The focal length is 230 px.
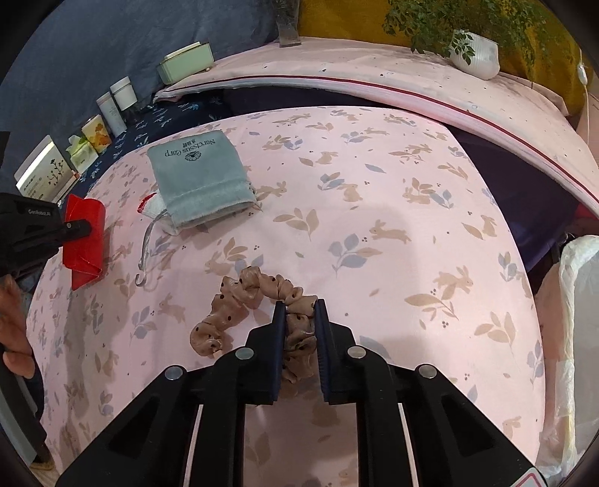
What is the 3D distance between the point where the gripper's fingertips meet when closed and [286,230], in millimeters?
66

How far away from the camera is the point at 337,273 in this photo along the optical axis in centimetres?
14.3

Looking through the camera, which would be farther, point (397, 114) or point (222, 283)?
point (397, 114)

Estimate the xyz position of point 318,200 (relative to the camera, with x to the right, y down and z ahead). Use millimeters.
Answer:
(14, -40, 182)

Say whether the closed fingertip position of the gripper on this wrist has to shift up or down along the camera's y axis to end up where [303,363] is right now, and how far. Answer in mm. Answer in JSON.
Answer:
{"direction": "down", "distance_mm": 20}

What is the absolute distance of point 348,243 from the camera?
15.5 cm

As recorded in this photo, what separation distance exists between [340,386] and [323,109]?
1.086ft

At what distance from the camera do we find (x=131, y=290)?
159 mm

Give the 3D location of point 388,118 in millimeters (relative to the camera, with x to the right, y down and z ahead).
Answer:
(118, -179, 259)

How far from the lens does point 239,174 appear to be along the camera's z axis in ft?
0.571

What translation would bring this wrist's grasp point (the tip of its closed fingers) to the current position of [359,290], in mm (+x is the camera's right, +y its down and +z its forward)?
(34, -14, 6)

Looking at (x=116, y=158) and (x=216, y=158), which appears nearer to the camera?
(x=216, y=158)

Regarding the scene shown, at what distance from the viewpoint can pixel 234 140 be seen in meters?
0.266

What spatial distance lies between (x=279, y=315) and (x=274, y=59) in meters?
0.675

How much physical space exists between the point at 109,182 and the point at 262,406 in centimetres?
45.5

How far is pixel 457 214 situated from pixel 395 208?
54 millimetres

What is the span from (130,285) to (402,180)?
0.840 ft

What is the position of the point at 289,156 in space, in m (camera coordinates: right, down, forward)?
(-0.012, -0.098, 0.225)

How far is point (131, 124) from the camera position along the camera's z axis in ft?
2.013

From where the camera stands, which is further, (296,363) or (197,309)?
(197,309)

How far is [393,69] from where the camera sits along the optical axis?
31.4 cm

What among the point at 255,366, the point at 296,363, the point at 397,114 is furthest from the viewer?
the point at 397,114

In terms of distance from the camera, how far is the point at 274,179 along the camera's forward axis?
20.6 cm

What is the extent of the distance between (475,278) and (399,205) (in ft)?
0.265

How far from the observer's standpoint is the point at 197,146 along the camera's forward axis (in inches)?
7.01

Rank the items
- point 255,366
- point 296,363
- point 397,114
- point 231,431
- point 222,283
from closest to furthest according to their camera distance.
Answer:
point 231,431 → point 255,366 → point 296,363 → point 222,283 → point 397,114

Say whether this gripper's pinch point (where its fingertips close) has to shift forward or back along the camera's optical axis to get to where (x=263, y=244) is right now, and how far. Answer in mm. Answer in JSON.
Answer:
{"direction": "forward", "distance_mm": 36}
